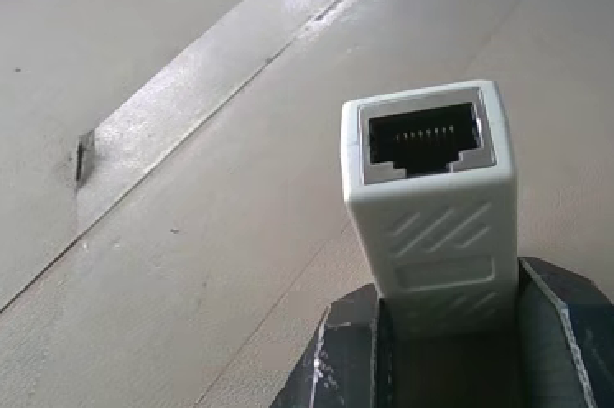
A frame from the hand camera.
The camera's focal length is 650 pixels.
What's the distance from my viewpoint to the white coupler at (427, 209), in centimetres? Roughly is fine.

It's 8 centimetres away.

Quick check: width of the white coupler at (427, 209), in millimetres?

Close to 20 millimetres.

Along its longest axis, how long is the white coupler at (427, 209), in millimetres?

35 millimetres.

